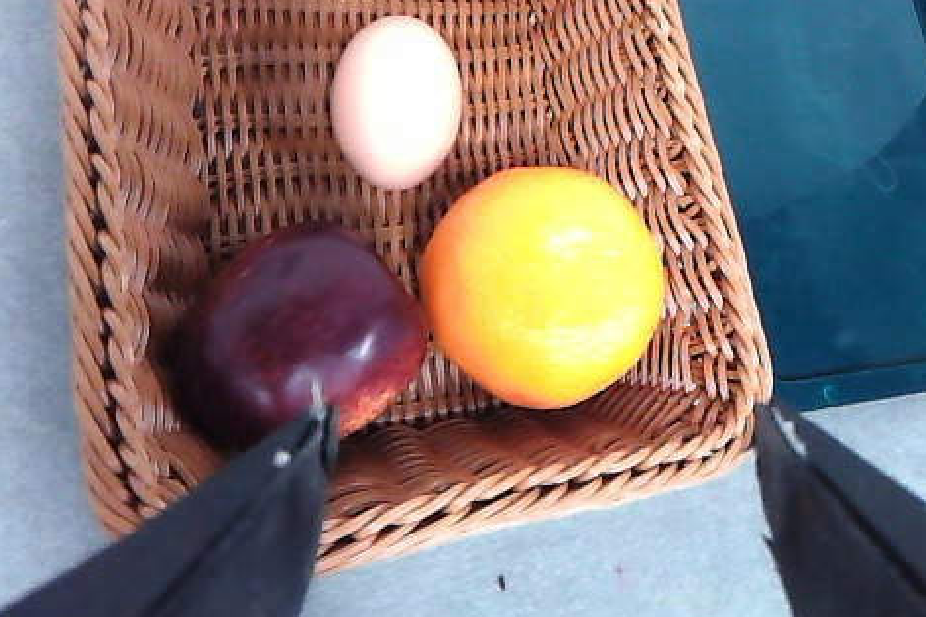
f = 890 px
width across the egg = 4 cm
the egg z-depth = 29 cm
